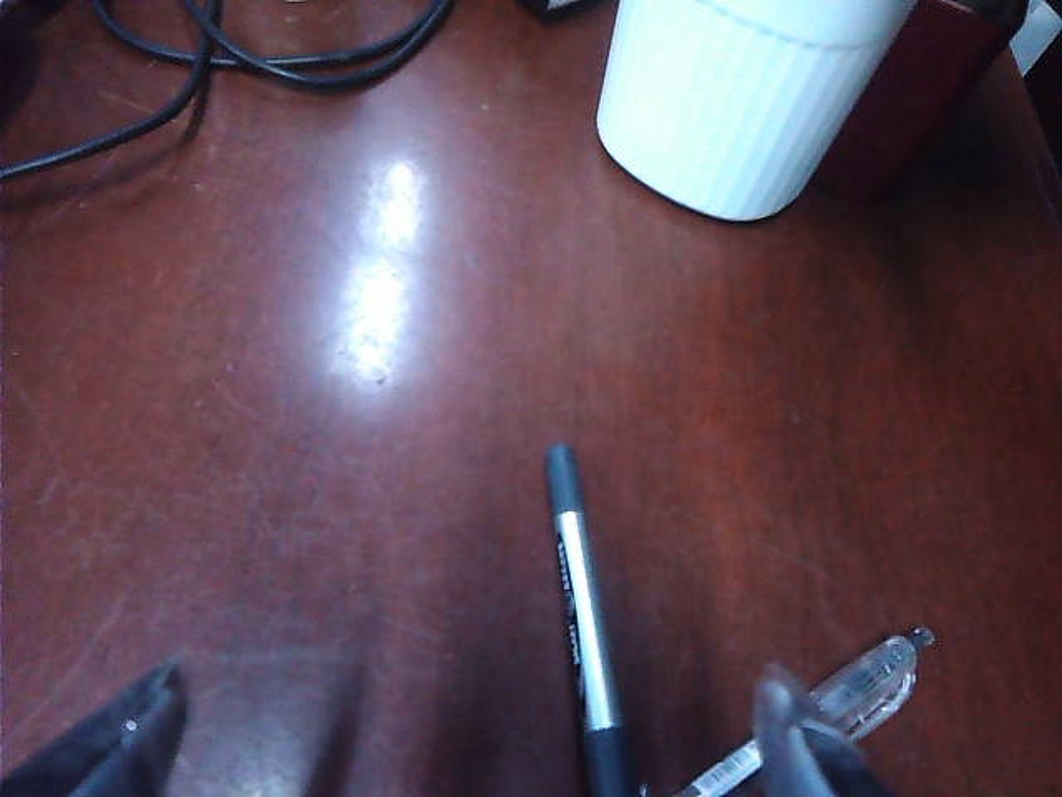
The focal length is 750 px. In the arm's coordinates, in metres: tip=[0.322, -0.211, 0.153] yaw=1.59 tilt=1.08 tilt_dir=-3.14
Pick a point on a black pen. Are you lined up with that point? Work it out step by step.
Black pen: at (603, 738)
Where the gripper would land if lowered vertically: (483, 793)
Gap right in the picture ≈ 0.027 m
Gap up in the picture ≈ 0.010 m
Picture right, in the arm's axes = (cos(yaw), sin(yaw)) = (cos(1.59), sin(1.59)) = (-0.019, 1.000)
Picture up, in the arm's axes = (-sin(yaw), cos(yaw)) = (-1.000, -0.019)
Move = gap right · picture right + gap up · picture up = 0.027 · (-0.019, 1.000) + 0.010 · (-1.000, -0.019) = (-0.011, 0.027) m
New position = tip + move = (0.322, -0.211) + (-0.011, 0.027) = (0.311, -0.184) m
Length of the move = √((-0.011)² + 0.027²) = 0.029 m
Lined up (within 0.02 m)? 0.029 ≥ 0.02, so no
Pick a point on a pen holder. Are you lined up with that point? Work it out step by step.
Pen holder: at (727, 95)
Where the gripper would land if lowered vertically: (483, 793)
Gap right in the picture ≈ 0.064 m
Gap up in the picture ≈ 0.189 m
Picture right, in the arm's axes = (cos(yaw), sin(yaw)) = (cos(1.59), sin(1.59)) = (-0.019, 1.000)
Picture up, in the arm's axes = (-sin(yaw), cos(yaw)) = (-1.000, -0.019)
Move = gap right · picture right + gap up · picture up = 0.064 · (-0.019, 1.000) + 0.189 · (-1.000, -0.019) = (-0.190, 0.060) m
New position = tip + move = (0.322, -0.211) + (-0.190, 0.060) = (0.132, -0.151) m
Length of the move = √((-0.190)² + 0.060²) = 0.199 m
Lined up (within 0.02 m)? 0.199 ≥ 0.02, so no
